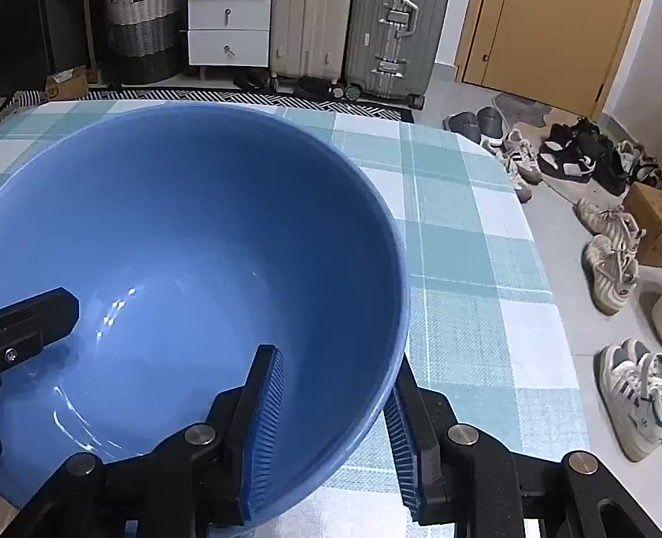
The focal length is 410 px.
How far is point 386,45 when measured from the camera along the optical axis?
1529 millimetres

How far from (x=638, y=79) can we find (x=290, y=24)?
220.1 cm

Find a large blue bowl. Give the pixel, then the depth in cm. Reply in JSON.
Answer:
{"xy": [181, 226], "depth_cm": 20.0}

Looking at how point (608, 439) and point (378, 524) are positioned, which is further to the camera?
point (608, 439)

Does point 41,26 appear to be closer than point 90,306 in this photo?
No

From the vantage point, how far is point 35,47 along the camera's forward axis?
1462 mm

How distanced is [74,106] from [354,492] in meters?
0.643

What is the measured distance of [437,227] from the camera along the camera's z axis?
0.379m

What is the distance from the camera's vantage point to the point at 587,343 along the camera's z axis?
3.080ft

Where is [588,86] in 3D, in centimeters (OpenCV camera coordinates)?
(168.4, -117.5, 204.4)

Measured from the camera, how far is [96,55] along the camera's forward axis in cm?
172.9

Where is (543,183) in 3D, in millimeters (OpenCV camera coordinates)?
(857, -340, 1447)

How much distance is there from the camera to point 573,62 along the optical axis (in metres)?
1.948

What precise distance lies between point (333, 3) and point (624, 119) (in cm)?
201.8

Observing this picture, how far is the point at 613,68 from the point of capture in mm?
1907

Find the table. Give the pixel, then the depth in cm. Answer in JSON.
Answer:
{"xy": [477, 266], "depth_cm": 35.1}

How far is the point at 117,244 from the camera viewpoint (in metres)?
0.190

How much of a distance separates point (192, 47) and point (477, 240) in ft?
5.795

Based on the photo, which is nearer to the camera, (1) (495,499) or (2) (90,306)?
(1) (495,499)
